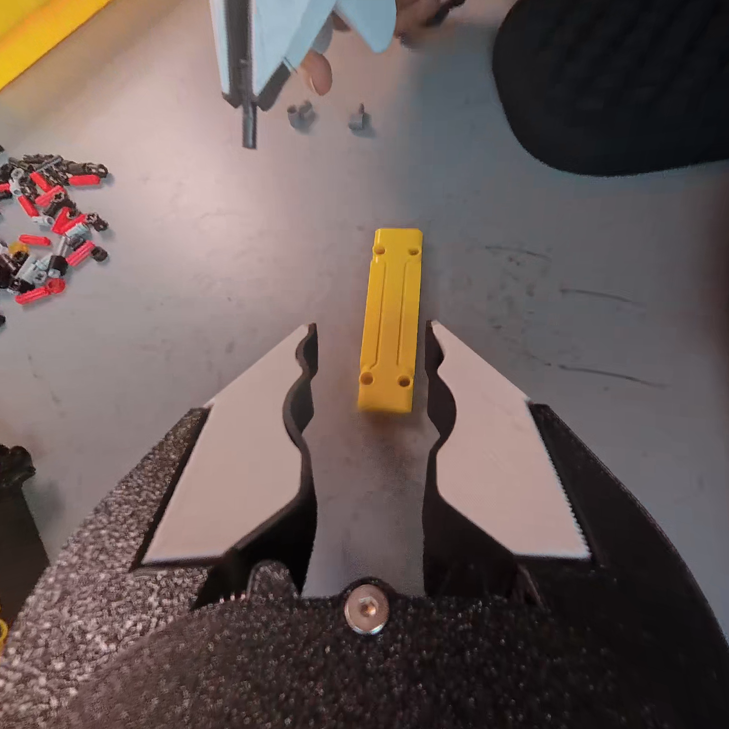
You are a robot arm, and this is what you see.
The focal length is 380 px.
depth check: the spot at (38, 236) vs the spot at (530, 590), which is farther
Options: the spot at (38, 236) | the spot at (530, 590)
the spot at (38, 236)

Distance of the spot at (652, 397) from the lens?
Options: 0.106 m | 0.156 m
0.156 m

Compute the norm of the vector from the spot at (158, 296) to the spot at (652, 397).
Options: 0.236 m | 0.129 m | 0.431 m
0.236 m

